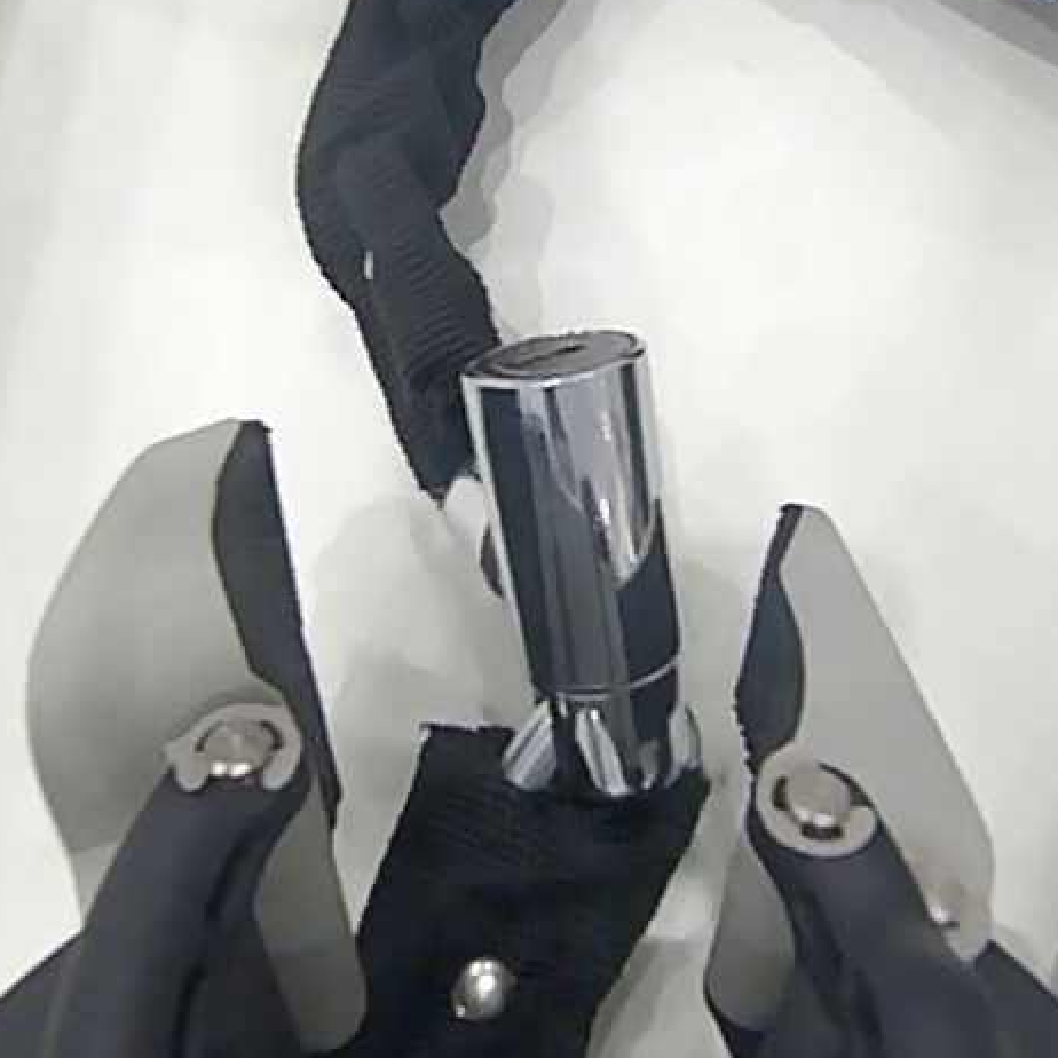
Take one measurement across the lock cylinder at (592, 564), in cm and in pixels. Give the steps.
Physical size ~ 1.8 cm
Opposite edges: (495, 575), (670, 556)
Size in pixels = sqrt((670 - 495)**2 + (575 - 556)**2) = 176 px
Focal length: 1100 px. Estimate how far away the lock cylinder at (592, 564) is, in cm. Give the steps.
Depth = focal length * physical size / size in pixels = 1100 * 1.8 / 176 = 11.2 cm
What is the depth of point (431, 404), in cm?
13.4
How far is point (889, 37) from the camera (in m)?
0.160
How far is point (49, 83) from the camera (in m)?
0.177
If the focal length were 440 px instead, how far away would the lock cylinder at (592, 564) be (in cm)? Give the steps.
Depth = focal length * physical size / size in pixels = 440 * 1.8 / 176 = 4.5 cm
